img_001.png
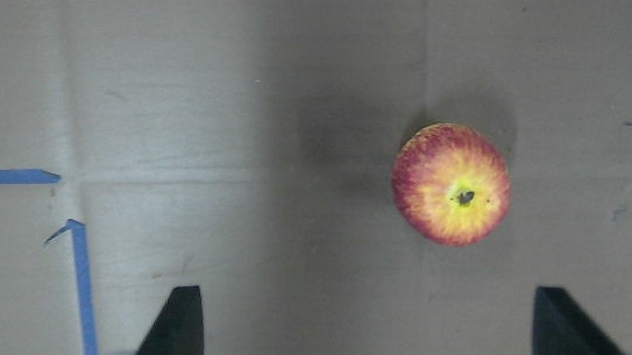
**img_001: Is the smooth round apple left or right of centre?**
right

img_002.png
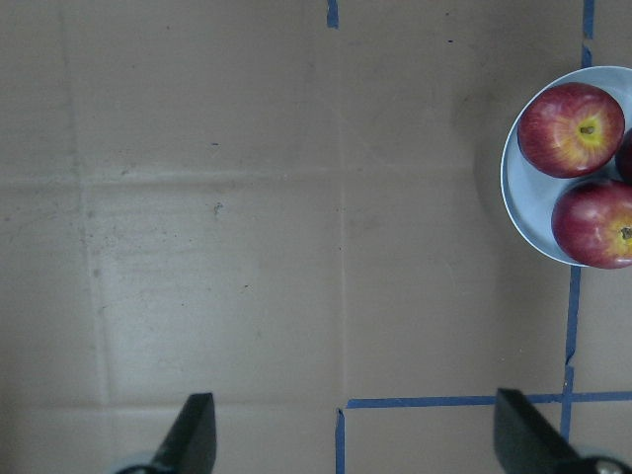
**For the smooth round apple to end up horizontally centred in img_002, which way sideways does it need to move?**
left

